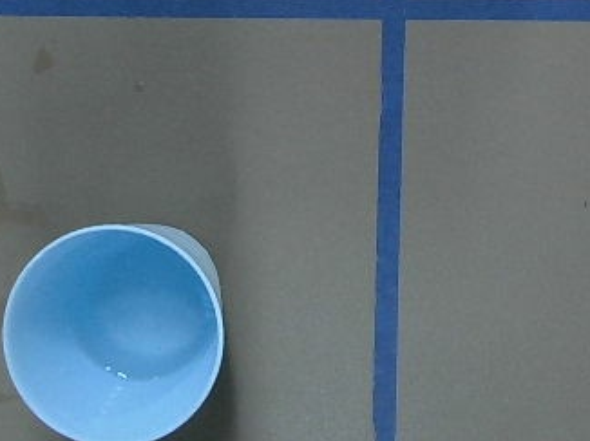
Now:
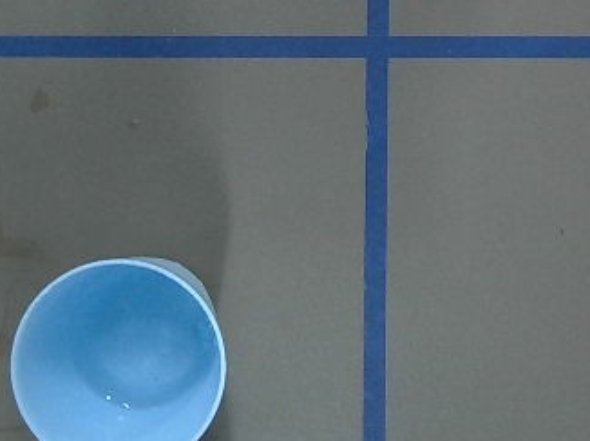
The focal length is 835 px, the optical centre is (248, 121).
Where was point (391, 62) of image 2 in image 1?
[409, 24]
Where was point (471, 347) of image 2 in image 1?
[488, 325]
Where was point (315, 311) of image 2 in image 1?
[325, 284]
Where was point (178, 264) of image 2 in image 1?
[182, 233]
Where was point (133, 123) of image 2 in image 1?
[138, 86]
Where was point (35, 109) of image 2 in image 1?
[38, 70]
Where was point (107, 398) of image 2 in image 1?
[106, 368]
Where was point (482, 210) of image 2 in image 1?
[503, 181]
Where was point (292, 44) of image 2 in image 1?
[305, 4]
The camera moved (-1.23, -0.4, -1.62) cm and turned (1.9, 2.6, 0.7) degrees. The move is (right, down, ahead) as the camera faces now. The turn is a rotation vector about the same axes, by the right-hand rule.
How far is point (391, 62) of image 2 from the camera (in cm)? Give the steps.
Same point in image 1: (409, 24)
Lens distortion: small
Corrected for the turn = (409, 24) rotated by (-1.9, -2.6, -0.7) degrees = (369, 51)
Parallax in x = 369 - 391 = -22 px
Pixels from centre = 369 - 248 = 121 px
Depth = (focal length * move right - pixels from centre * move ahead) / parallax = (835 * (-1.23) - 121 * (-1.62)) / (-22) = (-1027.05 - (-196.02)) / (-22) = -831.03 / (-22) = 37.8 cm
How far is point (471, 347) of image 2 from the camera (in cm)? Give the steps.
Same point in image 1: (488, 325)
Lens distortion: small
Corrected for the turn = (488, 325) rotated by (-1.9, -2.6, -0.7) degrees = (452, 349)
Parallax in x = 452 - 471 = -19 px
Pixels from centre = 452 - 248 = 204 px
Depth = (focal length * move right - pixels from centre * move ahead) / parallax = (835 * (-1.23) - 204 * (-1.62)) / (-19) = (-1027.05 - (-330.48)) / (-19) = -696.57 / (-19) = 36.7 cm
